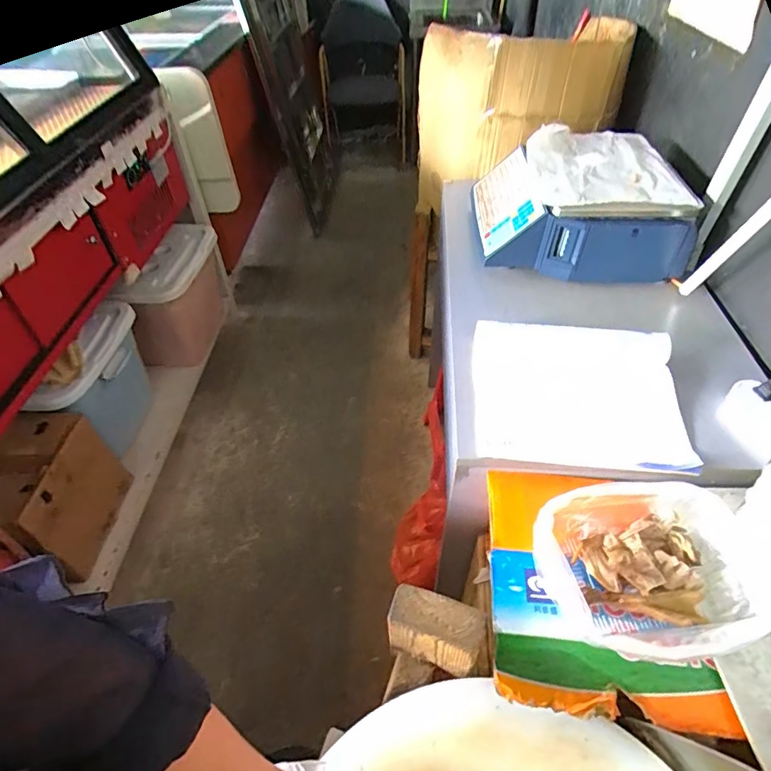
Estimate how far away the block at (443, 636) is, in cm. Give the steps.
Endpoints: (388, 613), (487, 652)
Actual span ≈ 12.4 cm
Span in the image = √((487 − 388)² + (652 − 613)²) = 106 px
Focal length ≈ 470 px
Depth = focal length × actual span ÷ span in the image = 470 × 12.4 ÷ 106 = 55.0 cm
